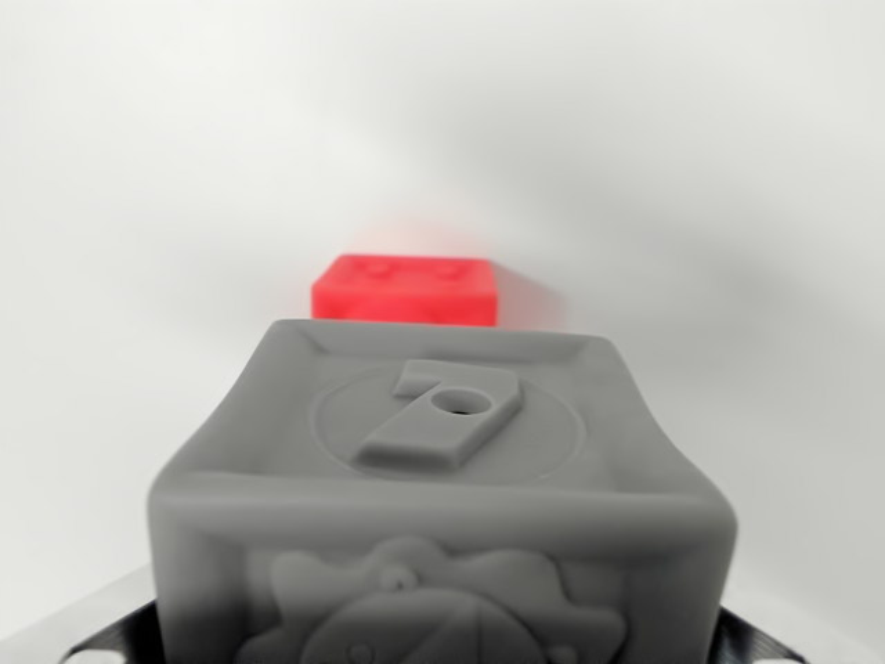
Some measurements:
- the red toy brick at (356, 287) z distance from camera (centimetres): 20.5
